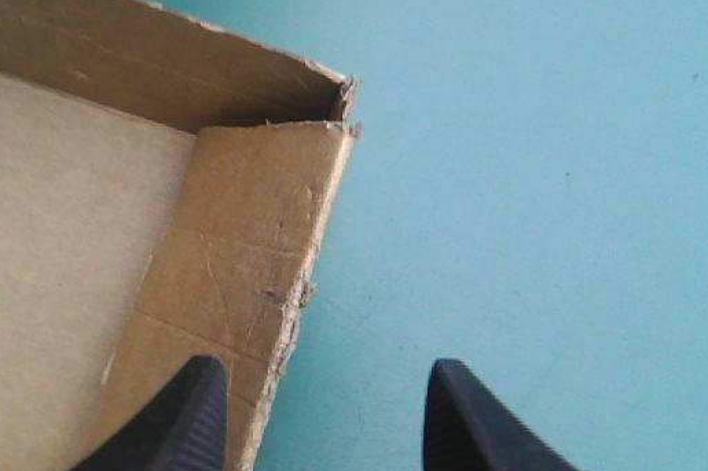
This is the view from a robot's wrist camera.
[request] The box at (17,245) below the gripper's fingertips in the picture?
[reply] No.
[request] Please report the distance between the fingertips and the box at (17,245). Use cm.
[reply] About 22.1 cm.
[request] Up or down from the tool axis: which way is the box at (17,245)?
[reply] Down.
